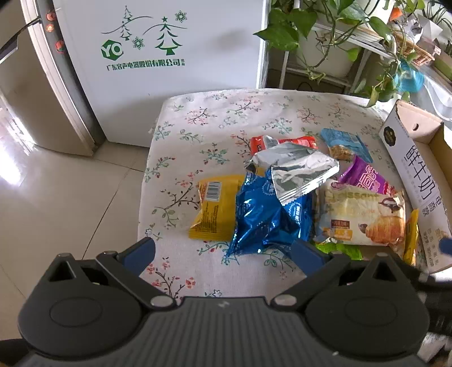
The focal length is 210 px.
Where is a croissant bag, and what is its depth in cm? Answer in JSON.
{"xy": [361, 217], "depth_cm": 17.0}
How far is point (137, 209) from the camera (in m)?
0.555
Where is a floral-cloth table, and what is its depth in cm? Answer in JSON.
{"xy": [215, 133], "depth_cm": 31.1}
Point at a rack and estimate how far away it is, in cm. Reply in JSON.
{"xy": [370, 44], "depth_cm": 25.9}
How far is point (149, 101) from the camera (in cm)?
47.4
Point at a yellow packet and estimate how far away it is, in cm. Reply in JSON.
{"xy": [215, 209], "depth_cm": 21.4}
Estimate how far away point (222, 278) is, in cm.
19.6
